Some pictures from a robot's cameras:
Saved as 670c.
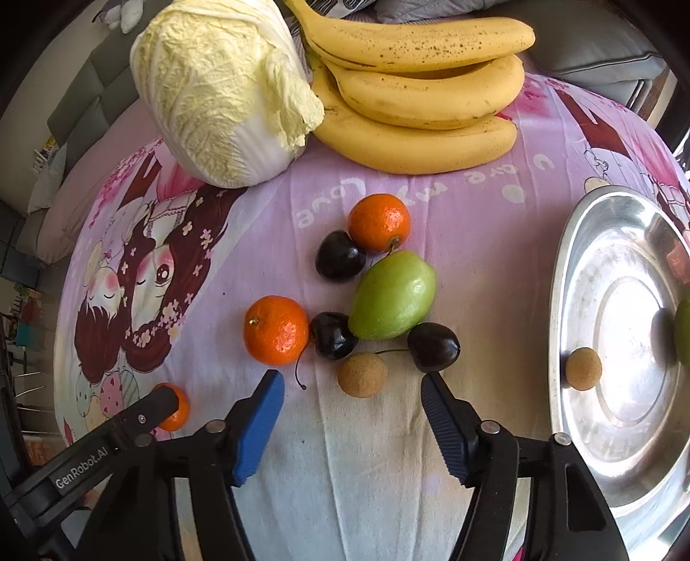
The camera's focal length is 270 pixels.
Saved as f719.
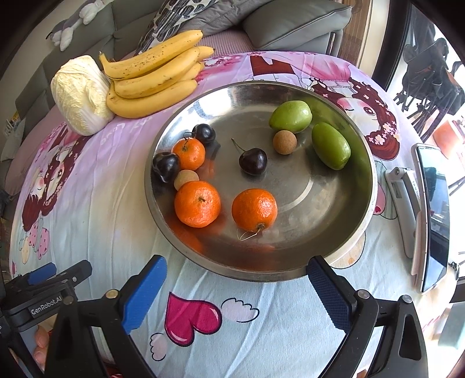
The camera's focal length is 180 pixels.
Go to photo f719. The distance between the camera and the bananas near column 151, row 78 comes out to 206mm.
